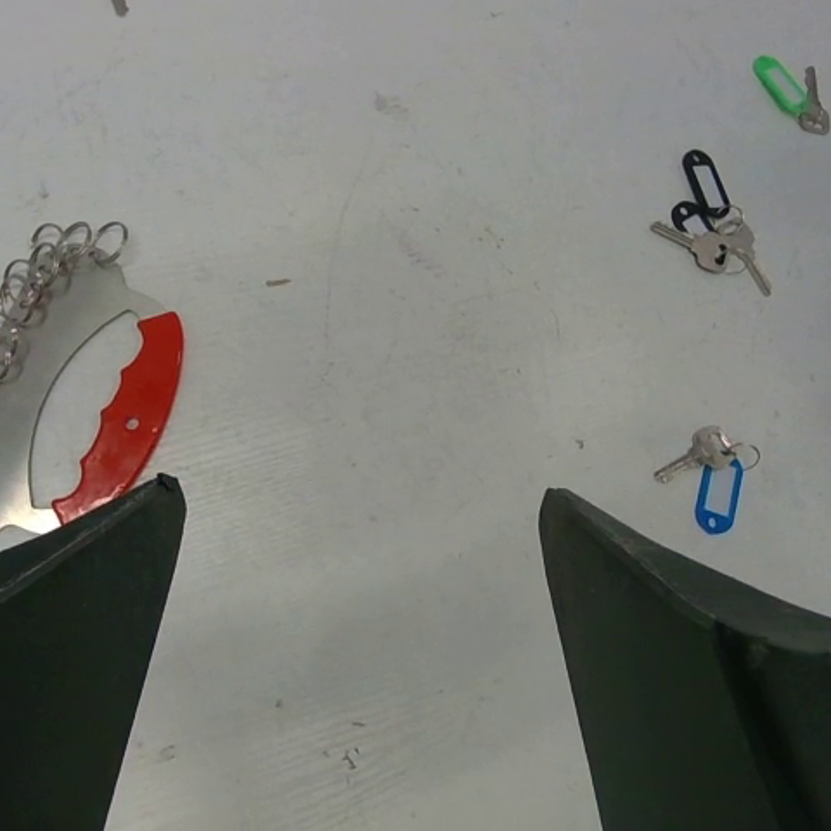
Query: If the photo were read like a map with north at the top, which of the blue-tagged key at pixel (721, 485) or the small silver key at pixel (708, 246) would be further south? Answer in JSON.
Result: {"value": "the blue-tagged key"}
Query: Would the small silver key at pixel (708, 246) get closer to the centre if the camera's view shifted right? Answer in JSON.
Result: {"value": "yes"}
